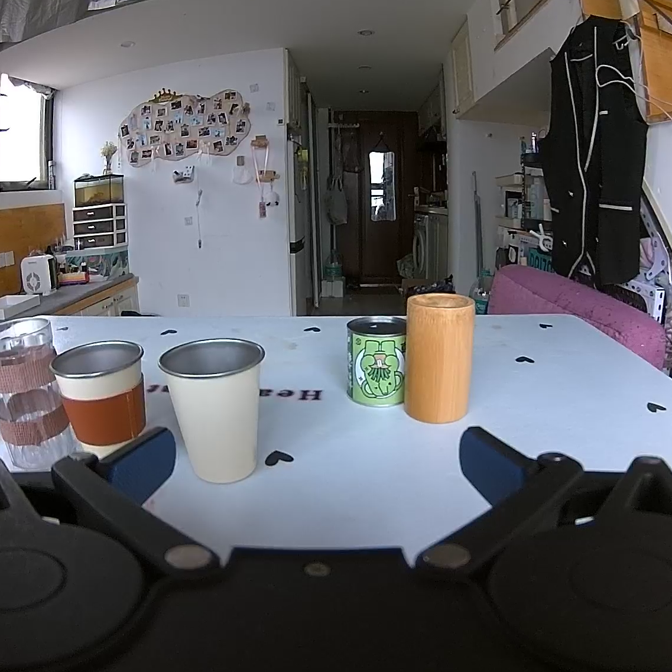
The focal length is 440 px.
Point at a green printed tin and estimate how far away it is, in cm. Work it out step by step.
Pixel: (375, 339)
Opposite edges: (376, 317), (376, 406)
Size in the image = 406 - 317 = 89 px
Real size ≈ 9.9 cm
Depth = focal length × real size / size in the image = 440 × 9.9 / 89 = 48.9 cm
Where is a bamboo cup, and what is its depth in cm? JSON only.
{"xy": [441, 320], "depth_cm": 39.6}
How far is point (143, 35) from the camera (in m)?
1.870
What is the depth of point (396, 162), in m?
4.452
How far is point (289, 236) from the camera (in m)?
2.685
